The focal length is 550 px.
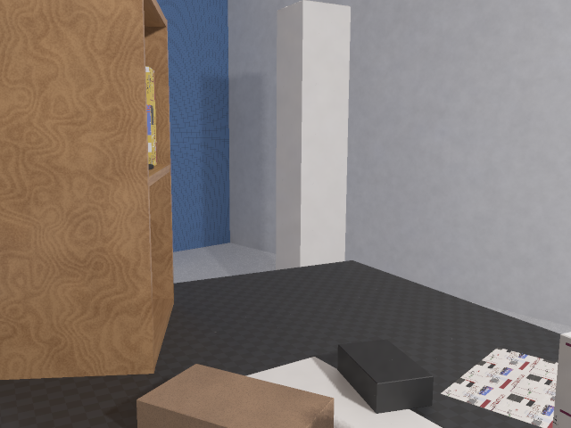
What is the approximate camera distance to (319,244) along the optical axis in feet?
8.391

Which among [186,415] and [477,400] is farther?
[477,400]

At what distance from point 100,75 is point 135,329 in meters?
0.349

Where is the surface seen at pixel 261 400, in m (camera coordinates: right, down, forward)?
(-0.026, 0.207, 0.606)

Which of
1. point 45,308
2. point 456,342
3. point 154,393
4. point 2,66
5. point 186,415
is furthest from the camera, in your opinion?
point 456,342

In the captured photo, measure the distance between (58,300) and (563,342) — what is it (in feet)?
2.060

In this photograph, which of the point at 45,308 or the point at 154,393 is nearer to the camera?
the point at 154,393

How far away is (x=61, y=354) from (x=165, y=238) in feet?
1.142

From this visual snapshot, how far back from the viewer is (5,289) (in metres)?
0.739

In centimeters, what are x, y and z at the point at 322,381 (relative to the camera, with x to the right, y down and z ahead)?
(5.1, 23.2, 75.7)

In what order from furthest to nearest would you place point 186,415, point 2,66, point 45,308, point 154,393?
point 45,308, point 2,66, point 154,393, point 186,415

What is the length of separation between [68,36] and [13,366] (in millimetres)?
454

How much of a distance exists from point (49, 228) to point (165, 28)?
0.465 metres

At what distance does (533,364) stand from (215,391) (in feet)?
1.616

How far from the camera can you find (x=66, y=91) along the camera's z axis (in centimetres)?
71.0

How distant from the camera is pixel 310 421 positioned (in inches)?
22.20

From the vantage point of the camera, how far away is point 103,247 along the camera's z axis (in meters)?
0.745

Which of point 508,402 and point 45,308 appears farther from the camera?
point 45,308

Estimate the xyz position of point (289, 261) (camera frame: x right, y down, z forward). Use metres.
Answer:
(0.019, 0.228, 2.610)

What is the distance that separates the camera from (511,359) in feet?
2.739

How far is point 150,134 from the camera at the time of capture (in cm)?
94.4

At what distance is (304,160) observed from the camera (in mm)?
2457

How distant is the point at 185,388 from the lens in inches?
24.97
